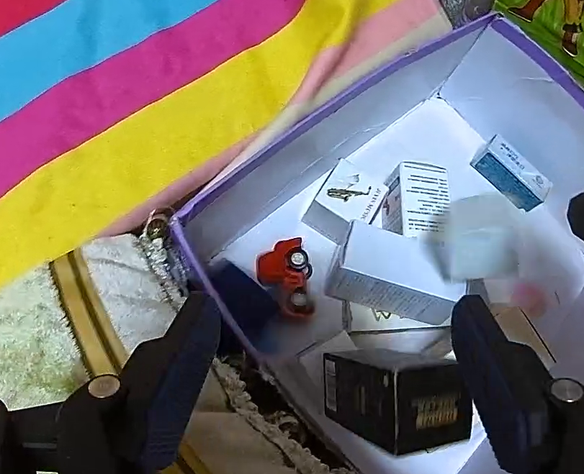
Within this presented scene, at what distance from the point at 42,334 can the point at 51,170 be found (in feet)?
0.303

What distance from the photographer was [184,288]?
0.182 metres

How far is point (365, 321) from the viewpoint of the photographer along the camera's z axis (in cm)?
29.2

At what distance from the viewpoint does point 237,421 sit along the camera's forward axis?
137mm

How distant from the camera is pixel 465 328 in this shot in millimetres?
99

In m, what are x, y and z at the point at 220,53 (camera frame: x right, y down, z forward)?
(-0.041, -0.100, 0.228)

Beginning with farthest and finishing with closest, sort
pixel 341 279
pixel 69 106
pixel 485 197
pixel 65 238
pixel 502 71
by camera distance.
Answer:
pixel 485 197, pixel 502 71, pixel 341 279, pixel 69 106, pixel 65 238

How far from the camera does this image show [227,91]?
0.727ft

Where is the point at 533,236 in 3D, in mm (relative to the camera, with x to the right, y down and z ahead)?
(214, 4, 356)

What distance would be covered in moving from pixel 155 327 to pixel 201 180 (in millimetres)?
82

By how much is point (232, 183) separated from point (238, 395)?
9.8 cm

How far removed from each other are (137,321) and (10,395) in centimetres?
5.4

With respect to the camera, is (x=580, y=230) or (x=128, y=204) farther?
(x=128, y=204)

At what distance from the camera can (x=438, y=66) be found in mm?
309

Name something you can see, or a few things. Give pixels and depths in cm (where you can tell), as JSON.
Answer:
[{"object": "black box", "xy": [399, 398]}, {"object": "white box", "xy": [482, 247]}, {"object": "red toy car", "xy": [287, 268], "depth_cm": 27.4}, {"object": "dark blue box", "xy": [244, 297]}, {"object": "striped cloth", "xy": [53, 9], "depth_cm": 22.1}, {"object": "purple open box", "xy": [327, 110], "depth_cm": 22.6}]

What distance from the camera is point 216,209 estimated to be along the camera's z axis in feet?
0.717

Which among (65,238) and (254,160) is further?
(254,160)

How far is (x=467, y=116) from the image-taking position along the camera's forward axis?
379 millimetres
